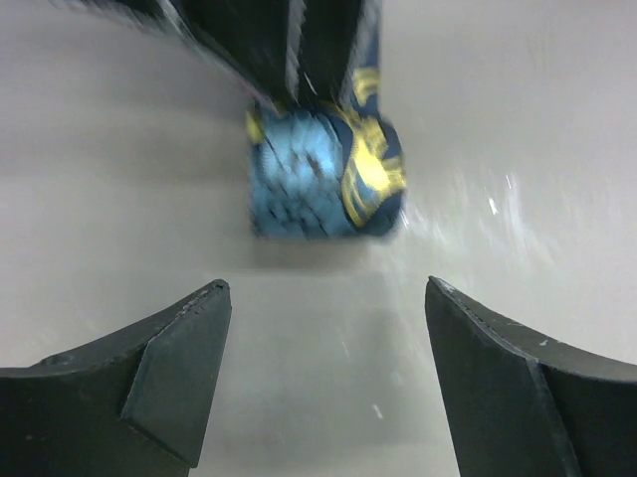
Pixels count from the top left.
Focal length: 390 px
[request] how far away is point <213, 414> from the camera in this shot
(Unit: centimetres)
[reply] Close to 16.8 centimetres.
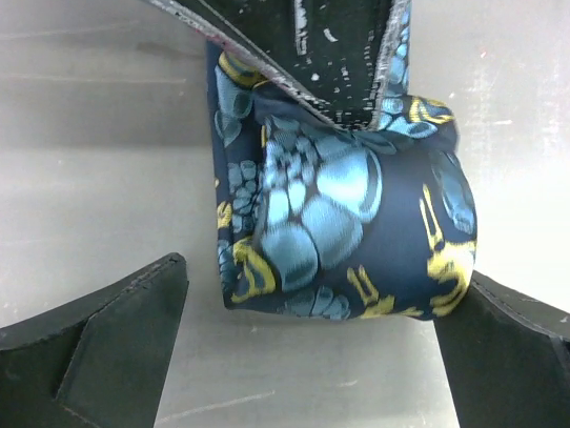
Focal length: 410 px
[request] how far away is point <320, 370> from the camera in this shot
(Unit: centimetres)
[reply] Close to 15.7 centimetres.
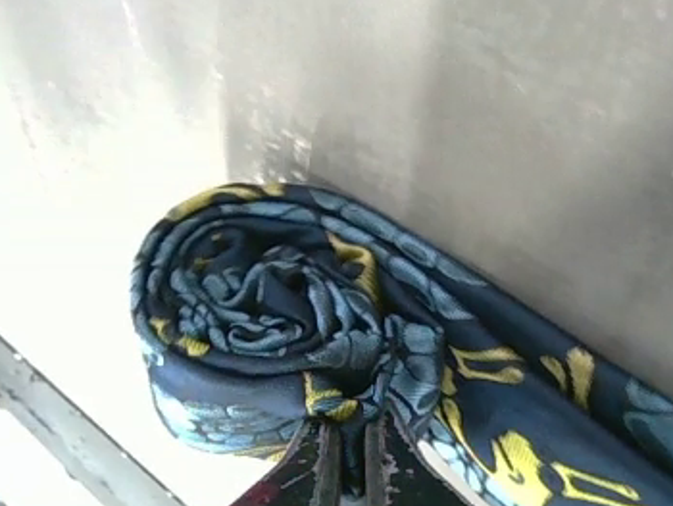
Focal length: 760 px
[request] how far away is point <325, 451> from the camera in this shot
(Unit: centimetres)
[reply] Close to 11.2 centimetres.
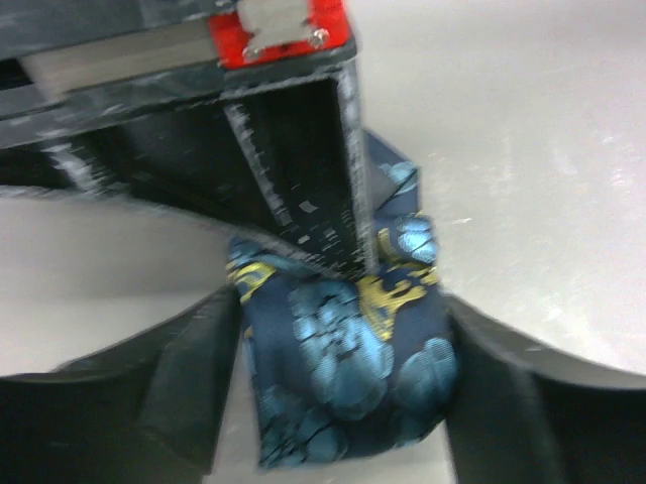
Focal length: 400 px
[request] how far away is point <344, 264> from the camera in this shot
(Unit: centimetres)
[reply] Close to 11.3 centimetres.
